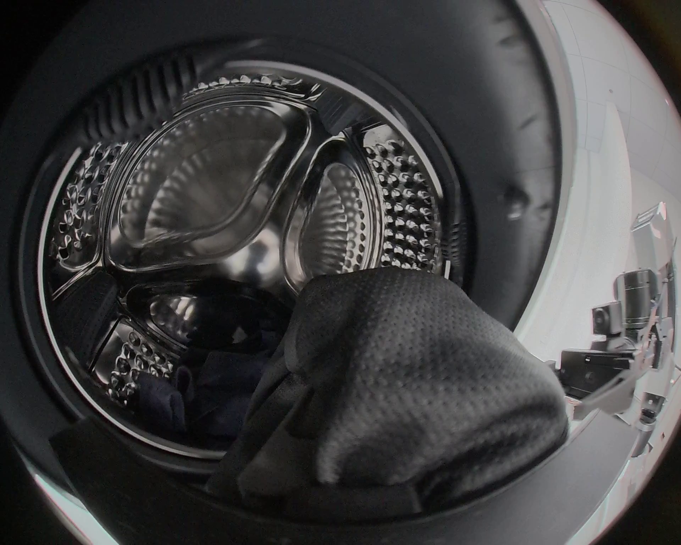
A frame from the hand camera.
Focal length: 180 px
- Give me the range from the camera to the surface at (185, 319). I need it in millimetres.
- Maybe 263 millimetres.
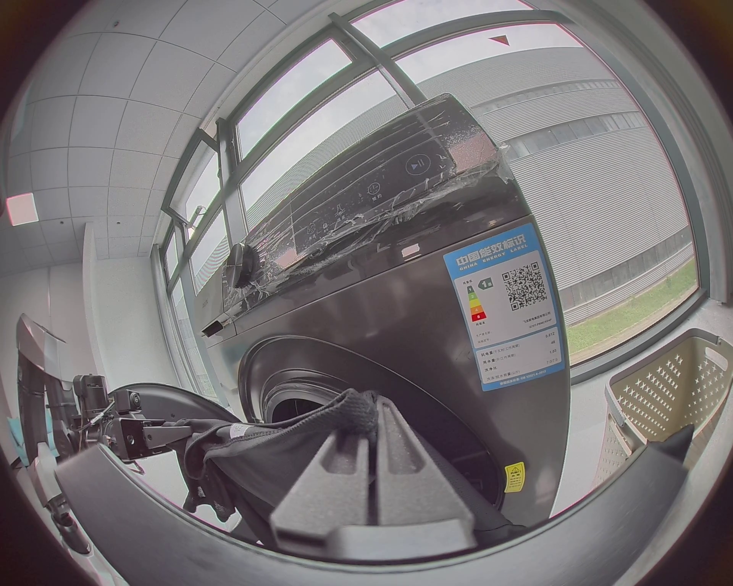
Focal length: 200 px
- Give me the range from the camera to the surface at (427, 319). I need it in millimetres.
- Maybe 145 millimetres.
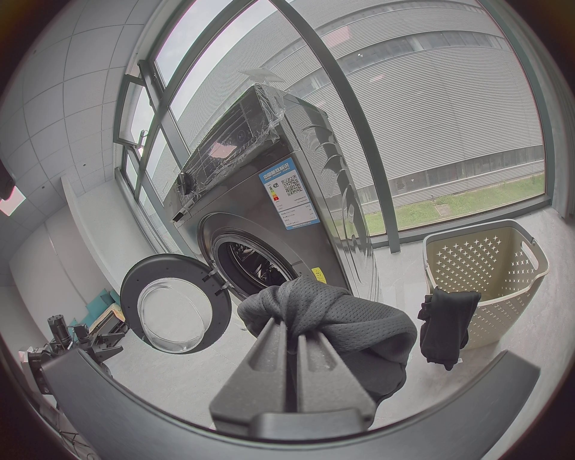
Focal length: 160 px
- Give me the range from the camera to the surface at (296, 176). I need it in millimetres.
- Maybe 223 millimetres.
